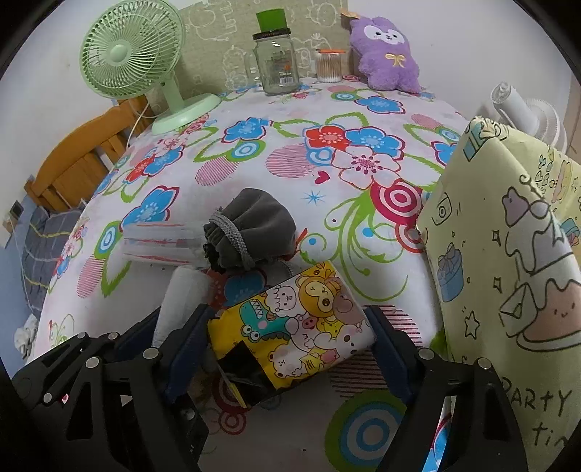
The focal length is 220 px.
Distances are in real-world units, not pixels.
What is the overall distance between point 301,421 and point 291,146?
25.2cm

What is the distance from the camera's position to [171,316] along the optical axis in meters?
0.116

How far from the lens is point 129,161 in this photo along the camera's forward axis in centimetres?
32.7

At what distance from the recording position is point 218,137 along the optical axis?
0.936 ft

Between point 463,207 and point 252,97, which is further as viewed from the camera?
point 252,97

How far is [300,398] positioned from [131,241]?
0.599 ft

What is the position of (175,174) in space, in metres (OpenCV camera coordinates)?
(-0.145, -0.096, 0.249)

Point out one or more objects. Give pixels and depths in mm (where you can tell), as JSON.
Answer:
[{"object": "roll", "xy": [178, 305], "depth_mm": 120}, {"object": "grey drawstring pouch", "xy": [251, 232], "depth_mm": 127}, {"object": "pale yellow cartoon fabric bin", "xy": [508, 254]}, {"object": "yellow cartoon tissue packet", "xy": [301, 320], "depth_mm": 101}]

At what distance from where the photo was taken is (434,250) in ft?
0.379

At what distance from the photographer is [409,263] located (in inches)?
5.36

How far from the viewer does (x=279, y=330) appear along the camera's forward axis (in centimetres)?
9.9

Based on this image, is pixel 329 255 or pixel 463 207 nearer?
pixel 463 207

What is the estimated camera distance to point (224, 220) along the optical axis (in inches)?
5.05

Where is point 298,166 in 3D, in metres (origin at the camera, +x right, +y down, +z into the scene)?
(0.010, -0.082, 0.211)

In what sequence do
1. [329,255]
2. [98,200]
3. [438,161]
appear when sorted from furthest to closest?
1. [98,200]
2. [438,161]
3. [329,255]

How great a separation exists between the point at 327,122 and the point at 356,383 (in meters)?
0.287

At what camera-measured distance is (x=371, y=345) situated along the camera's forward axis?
0.303 ft

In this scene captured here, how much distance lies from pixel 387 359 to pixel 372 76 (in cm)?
46.9
